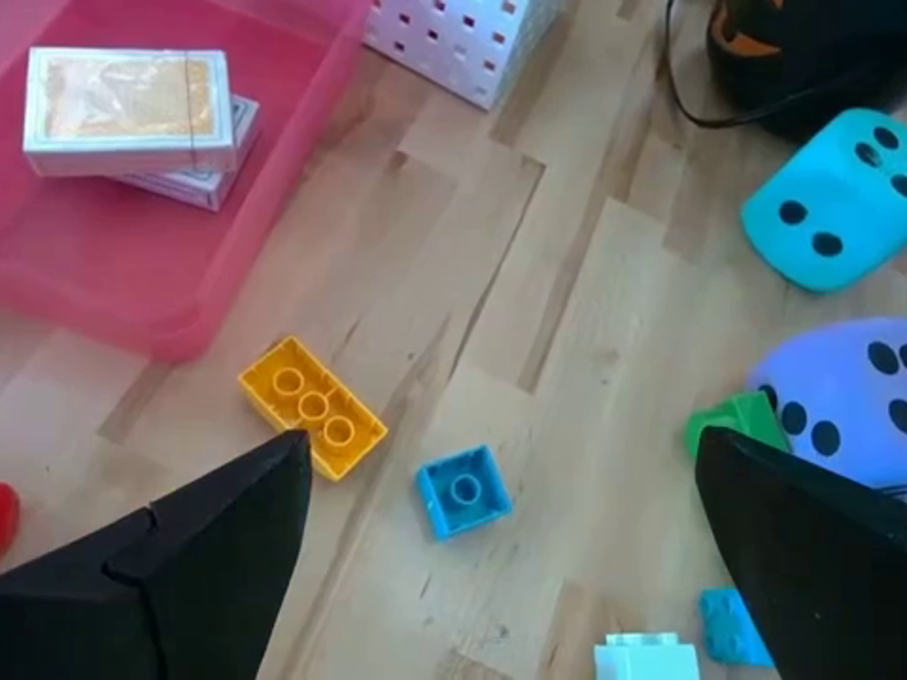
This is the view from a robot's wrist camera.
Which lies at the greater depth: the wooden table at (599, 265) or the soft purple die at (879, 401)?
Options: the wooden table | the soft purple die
the wooden table

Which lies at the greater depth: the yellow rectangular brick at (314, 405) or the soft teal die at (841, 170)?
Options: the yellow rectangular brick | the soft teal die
the soft teal die

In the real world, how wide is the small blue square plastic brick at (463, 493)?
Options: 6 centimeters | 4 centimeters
4 centimeters

